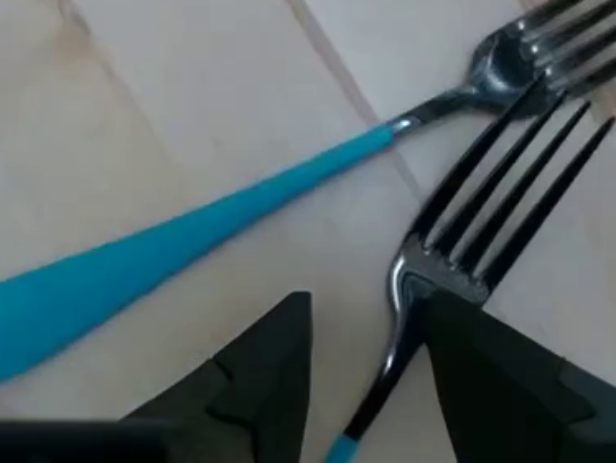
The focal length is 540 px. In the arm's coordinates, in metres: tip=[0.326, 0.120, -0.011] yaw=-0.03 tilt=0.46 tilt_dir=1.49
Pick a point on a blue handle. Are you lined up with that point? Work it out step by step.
Blue handle: pixel (9, 327)
Spot straight below the gripper: (376, 313)
Gap right in the picture ~ -0.071 m
Gap up in the picture ~ -0.002 m
Picture right, in the arm's axes = (cos(yaw), sin(yaw)) = (cos(-0.03), sin(-0.03)) = (1.000, -0.030)
Picture up, in the arm's axes = (-sin(yaw), cos(yaw)) = (0.030, 1.000)
Move = gap right * picture right + gap up * picture up = -0.071 * (1.000, -0.030) + (-0.002) * (0.030, 1.000) = (-0.071, 0.000) m
Target = tip + move = (0.326, 0.120) + (-0.071, 0.000) = (0.255, 0.120) m
Distance to move = sqrt((-0.071)**2 + 0.000**2) = 0.071 m
Lined up (within 0.02 m)? 0.071 >= 0.02, so no
